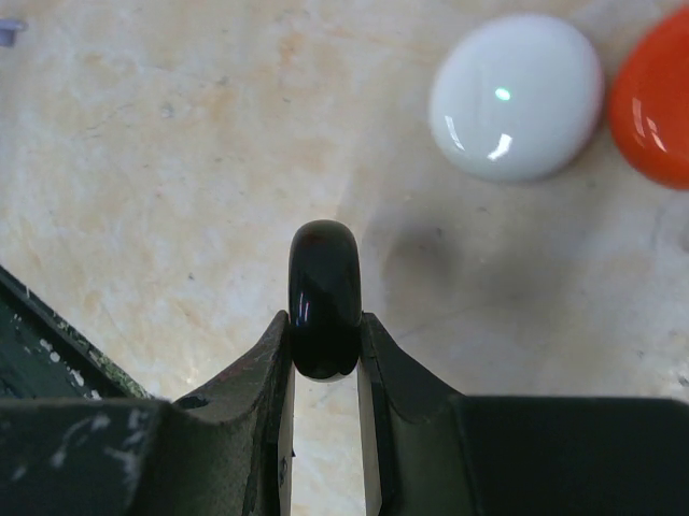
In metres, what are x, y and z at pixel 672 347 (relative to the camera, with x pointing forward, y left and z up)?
(0.123, -0.096, -0.025)

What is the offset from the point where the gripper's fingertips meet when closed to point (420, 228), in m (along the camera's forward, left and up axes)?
(0.010, -0.032, 0.033)

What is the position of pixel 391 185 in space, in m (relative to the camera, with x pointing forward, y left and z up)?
(0.164, -0.018, 0.029)

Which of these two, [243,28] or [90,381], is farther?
[90,381]

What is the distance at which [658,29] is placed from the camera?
0.344ft

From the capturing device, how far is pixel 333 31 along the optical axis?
0.171m

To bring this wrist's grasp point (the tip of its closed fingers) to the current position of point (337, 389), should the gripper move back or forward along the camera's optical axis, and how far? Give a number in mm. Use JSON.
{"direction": "forward", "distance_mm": 36}

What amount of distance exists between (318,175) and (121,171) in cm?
14.3

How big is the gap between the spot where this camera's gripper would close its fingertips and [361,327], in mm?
23

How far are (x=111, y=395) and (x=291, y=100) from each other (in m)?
0.230

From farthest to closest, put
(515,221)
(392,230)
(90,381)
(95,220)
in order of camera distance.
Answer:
(90,381), (95,220), (392,230), (515,221)

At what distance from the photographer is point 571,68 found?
0.112m

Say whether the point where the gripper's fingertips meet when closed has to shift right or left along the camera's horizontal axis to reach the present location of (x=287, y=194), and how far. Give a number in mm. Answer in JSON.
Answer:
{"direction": "left", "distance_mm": 22}

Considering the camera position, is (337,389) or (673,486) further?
(337,389)

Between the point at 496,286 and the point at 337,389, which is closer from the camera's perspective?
the point at 496,286

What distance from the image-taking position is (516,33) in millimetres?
117

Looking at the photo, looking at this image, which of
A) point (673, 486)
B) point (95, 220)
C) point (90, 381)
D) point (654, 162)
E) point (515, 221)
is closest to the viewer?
point (673, 486)

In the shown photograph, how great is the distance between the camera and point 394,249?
16.5 cm

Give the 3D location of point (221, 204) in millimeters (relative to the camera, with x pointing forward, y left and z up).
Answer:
(211, 62, 28)

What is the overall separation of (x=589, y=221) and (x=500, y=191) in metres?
0.029

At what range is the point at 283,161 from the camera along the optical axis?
189mm

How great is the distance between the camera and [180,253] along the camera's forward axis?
23.0 centimetres

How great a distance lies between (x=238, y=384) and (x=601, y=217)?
0.116m

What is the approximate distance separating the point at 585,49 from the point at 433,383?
0.323 feet

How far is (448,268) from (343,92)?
82 mm

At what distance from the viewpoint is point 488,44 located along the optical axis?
0.401 feet

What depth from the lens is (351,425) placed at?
18.3 centimetres
